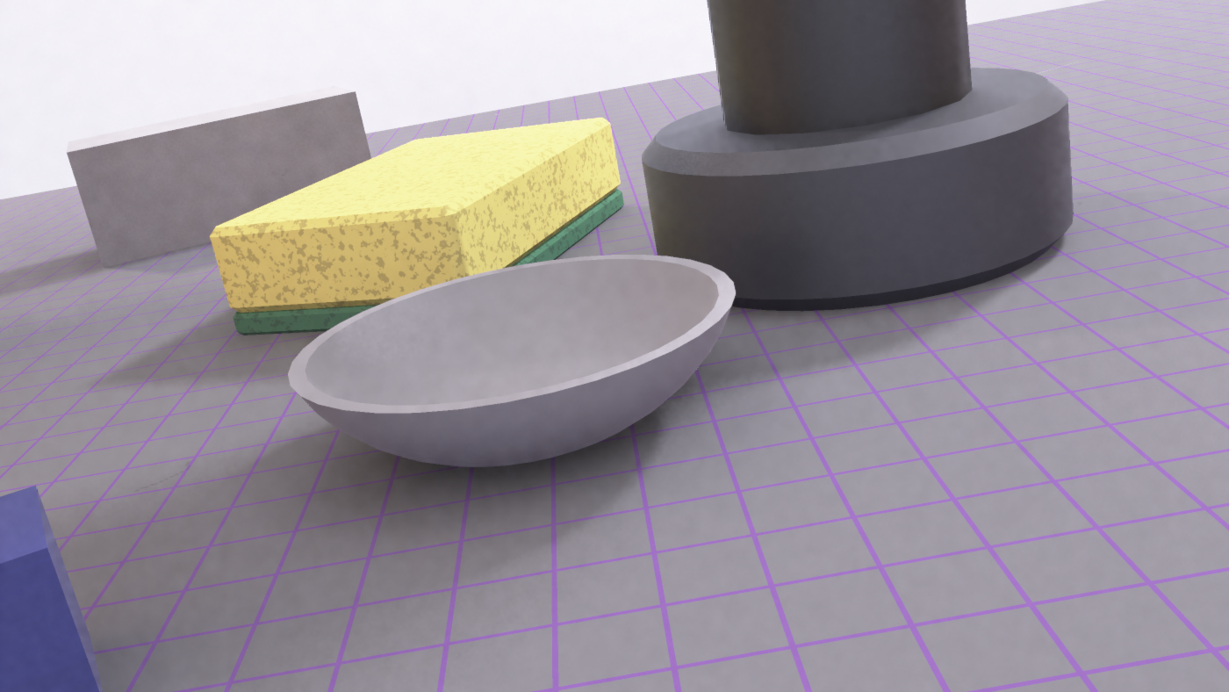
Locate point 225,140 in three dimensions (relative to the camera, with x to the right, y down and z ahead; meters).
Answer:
(-0.144, -0.076, 0.445)

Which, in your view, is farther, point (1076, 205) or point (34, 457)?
point (1076, 205)

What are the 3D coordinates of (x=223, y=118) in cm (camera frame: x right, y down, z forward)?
(-14.4, -8.4, 44.4)

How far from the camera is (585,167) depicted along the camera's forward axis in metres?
0.357

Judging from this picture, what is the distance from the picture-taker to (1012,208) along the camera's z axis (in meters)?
0.250

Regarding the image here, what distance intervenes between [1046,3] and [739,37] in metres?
3.304

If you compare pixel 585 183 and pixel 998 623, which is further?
pixel 585 183

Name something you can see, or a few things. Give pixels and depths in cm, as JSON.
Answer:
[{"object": "block", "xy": [210, 169], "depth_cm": 44.5}, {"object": "bowl", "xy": [516, 354], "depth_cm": 24.7}]

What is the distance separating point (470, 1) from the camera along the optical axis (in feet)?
10.078

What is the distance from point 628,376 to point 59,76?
3.220 metres

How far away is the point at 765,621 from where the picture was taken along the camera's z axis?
0.489 feet

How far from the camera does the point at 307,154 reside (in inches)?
18.02

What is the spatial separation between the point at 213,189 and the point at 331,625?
0.317 m

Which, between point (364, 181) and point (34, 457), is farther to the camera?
point (364, 181)

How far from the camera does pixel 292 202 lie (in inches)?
12.82

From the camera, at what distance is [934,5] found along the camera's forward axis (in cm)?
25.6

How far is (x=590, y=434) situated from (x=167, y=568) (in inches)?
2.78

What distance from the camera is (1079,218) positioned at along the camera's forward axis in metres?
0.289
